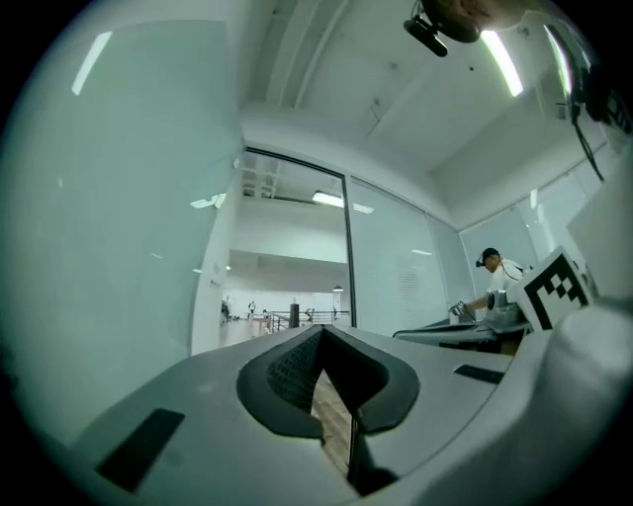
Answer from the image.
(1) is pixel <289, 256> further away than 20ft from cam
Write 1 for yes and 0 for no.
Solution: 0
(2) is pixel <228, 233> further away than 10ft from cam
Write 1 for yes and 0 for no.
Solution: 0
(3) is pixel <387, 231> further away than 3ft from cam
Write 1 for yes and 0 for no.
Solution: 1
